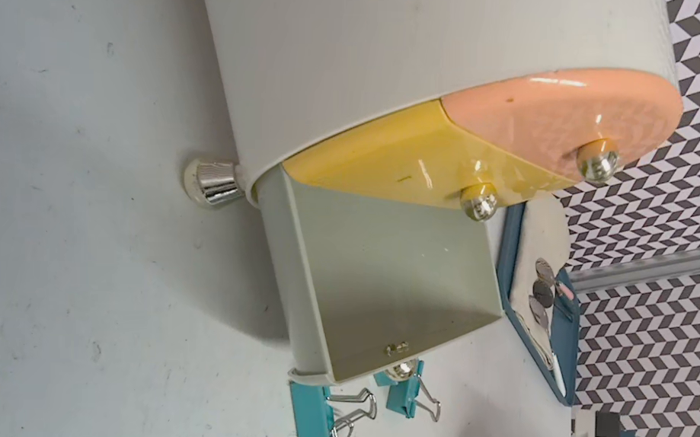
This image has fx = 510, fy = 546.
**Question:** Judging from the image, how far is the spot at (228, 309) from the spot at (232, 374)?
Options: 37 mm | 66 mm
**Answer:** 37 mm

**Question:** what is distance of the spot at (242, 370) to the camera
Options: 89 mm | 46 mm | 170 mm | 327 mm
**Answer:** 327 mm

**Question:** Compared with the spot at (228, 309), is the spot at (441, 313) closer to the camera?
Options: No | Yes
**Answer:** No

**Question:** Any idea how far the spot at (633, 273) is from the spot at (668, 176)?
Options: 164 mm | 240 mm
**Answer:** 240 mm

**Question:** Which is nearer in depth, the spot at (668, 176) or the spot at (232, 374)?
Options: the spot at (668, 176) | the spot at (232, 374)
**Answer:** the spot at (232, 374)

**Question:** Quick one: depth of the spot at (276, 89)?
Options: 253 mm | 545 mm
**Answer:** 253 mm

